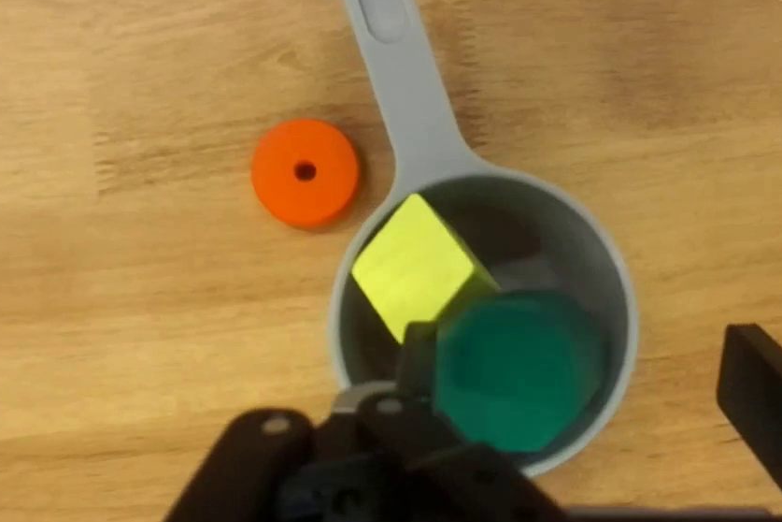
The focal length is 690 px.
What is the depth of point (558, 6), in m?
0.252
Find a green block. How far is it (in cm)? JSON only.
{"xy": [510, 377], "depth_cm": 17.9}
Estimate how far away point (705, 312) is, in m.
0.255
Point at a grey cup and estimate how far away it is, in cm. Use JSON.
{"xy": [590, 261], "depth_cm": 21.2}
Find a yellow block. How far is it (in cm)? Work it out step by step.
Pixel: (415, 268)
Endpoints: (369, 301), (459, 239)
Span in the image = √((459 - 369)² + (301 - 239)²) = 109 px
Actual span ≈ 3.0 cm
Distance = focal length · actual span / span in the image = 690 · 3.0 / 109 = 19.0 cm
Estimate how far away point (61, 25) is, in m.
0.236
